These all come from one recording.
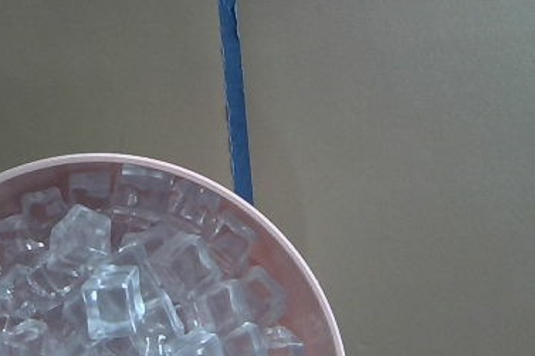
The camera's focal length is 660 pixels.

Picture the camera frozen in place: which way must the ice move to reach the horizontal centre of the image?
right

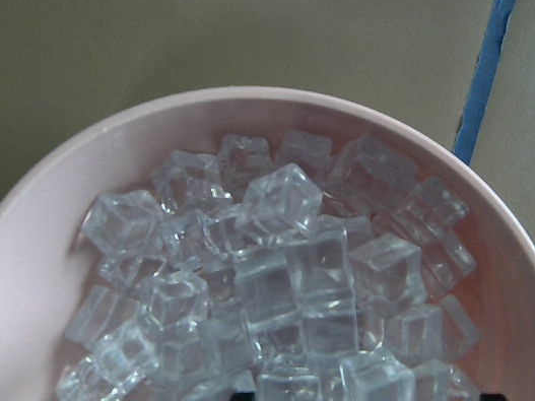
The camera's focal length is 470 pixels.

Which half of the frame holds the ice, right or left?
right

